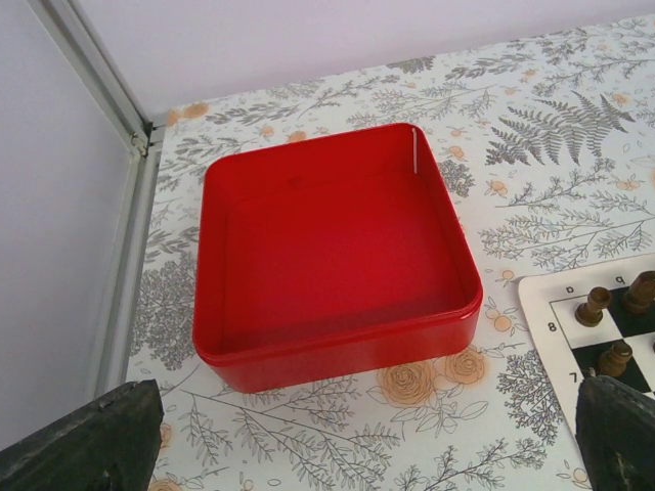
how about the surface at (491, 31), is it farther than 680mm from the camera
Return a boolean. false
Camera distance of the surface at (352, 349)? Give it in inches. The camera is 10.6in from the surface at (352, 349).
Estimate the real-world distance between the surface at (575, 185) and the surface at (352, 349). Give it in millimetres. Straight line: 252mm.
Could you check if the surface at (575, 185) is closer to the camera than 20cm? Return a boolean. false
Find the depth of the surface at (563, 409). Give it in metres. That's 0.267m.
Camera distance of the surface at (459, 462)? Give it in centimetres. 26.2cm or so.
